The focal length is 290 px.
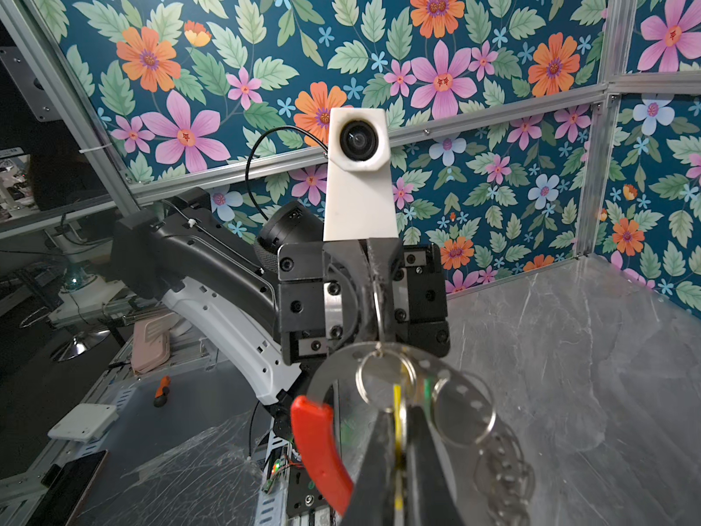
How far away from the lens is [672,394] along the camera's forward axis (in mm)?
398

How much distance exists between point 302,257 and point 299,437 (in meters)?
0.092

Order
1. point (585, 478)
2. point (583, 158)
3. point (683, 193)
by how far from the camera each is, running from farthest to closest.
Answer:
1. point (583, 158)
2. point (683, 193)
3. point (585, 478)

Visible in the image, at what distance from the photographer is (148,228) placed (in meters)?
0.341

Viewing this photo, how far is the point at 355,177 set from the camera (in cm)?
18.8

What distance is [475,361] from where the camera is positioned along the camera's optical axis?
0.560 meters

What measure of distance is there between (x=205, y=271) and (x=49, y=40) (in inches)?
19.14

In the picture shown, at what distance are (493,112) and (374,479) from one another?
0.697m

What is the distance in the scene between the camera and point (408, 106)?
0.594 metres

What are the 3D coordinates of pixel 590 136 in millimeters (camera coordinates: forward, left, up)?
(633, -592, 293)

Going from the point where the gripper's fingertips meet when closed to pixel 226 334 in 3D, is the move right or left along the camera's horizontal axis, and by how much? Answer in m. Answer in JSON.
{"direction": "left", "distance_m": 0.172}

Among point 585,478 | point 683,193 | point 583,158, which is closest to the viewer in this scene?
point 585,478

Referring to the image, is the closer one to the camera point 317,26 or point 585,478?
point 585,478

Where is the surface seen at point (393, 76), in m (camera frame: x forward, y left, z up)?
(0.569, -0.089, 0.347)

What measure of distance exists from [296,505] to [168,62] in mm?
691

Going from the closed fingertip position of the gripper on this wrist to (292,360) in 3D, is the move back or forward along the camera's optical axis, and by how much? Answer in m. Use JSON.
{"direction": "forward", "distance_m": 0.081}

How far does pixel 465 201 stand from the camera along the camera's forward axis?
69.8cm

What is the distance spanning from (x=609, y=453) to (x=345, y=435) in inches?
18.45

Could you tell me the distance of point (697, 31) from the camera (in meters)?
0.399

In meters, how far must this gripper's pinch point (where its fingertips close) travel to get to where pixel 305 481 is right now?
0.463

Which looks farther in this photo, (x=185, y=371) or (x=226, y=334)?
(x=185, y=371)

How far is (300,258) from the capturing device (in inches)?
7.34

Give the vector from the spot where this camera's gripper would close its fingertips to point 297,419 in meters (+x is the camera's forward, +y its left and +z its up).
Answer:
(0.030, 0.035, -0.010)

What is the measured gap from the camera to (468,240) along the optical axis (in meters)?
0.748

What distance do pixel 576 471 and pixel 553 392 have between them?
0.116m

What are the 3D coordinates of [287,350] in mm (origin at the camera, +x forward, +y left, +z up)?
(173, 33, -45)

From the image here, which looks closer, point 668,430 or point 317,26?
point 668,430
